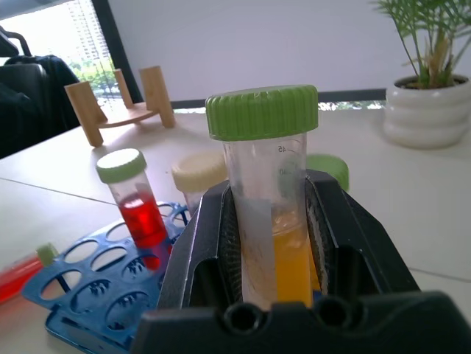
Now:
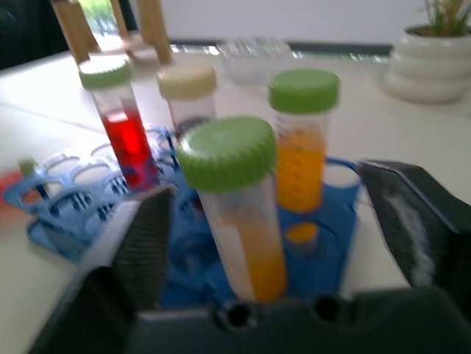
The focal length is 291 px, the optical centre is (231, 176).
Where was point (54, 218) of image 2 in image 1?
[75, 314]
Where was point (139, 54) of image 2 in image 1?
[144, 121]
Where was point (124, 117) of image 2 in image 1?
[140, 203]
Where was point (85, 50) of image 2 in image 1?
[95, 126]
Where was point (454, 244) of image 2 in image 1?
on the gripper
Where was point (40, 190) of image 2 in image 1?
[59, 280]
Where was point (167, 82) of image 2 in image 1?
[181, 176]
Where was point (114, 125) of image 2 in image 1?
[130, 211]
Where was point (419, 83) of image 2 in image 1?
[417, 131]
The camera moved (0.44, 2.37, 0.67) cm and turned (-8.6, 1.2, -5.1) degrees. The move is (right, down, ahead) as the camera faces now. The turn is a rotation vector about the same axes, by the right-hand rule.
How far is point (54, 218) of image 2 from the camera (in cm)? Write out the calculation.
Match in image 1: (75, 314)
Lens distortion: small
Without the rotation = (75, 314) rotated by (8.6, -1.2, 5.1) degrees = (66, 251)
Disparity in y = 251 - 218 = 33 px
Pixels from centre = 251 - 176 = 75 px
Depth = (focal length * move down - pixels from centre * move ahead) / disparity = (291 * 2.37 - 75 * 0.67) / 33 = (689.67 - 50.25) / 33 = 639.42 / 33 = 19.4 cm
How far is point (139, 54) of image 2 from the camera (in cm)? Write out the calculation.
Match in image 1: (144, 121)
Lens distortion: small
Without the rotation = (144, 121) rotated by (8.6, -1.2, 5.1) degrees = (141, 65)
Disparity in y = 65 - 54 = 11 px
Pixels from centre = 65 - 176 = -111 px
Depth = (focal length * move down - pixels from centre * move ahead) / disparity = (291 * 2.37 - (-111) * 0.67) / 11 = (689.67 - (-74.37)) / 11 = 764.04 / 11 = 69.5 cm
